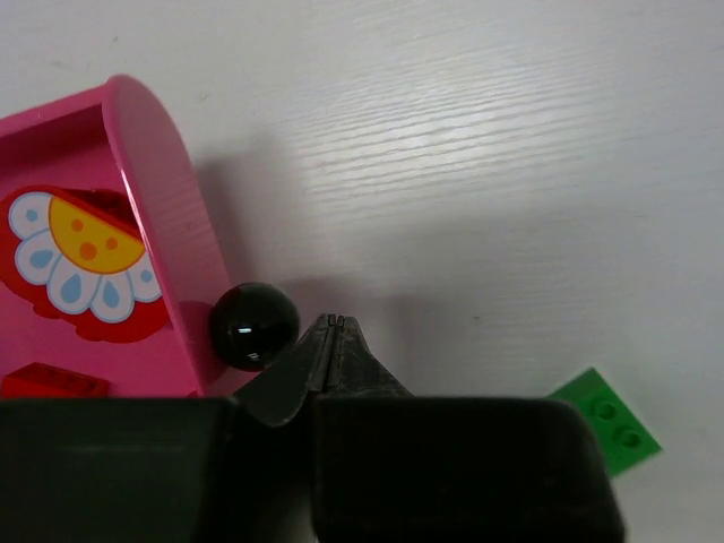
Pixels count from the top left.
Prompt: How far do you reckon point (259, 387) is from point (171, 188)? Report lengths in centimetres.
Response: about 8.9 cm

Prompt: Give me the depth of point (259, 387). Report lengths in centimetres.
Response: about 8.6 cm

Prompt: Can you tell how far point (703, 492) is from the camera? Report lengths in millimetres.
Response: about 204 mm

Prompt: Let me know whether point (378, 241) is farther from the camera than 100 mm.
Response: yep

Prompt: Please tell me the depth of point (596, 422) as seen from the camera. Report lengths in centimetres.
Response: about 19.0 cm

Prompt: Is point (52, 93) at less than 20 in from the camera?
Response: yep

